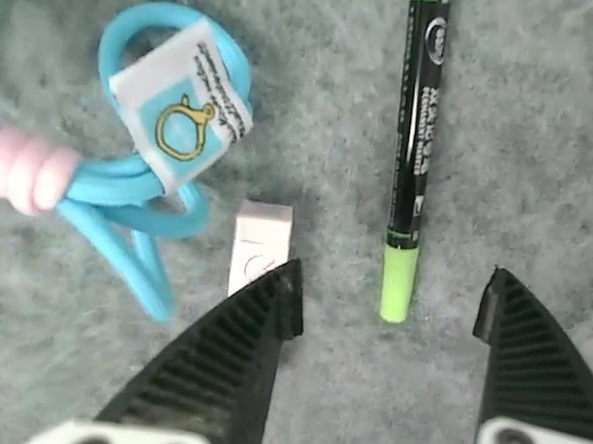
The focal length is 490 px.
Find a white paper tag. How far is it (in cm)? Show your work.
Pixel: (184, 112)
Opposite edges: (150, 52), (220, 156)
Size in the image = sqrt((220 - 150)**2 + (156 - 52)**2) = 125 px
Physical size ~ 2.7 cm
Depth = focal length * physical size / size in the image = 490 * 2.7 / 125 = 10.6 cm
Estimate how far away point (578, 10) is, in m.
0.137
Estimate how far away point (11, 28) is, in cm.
13.5
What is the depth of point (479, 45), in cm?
13.9
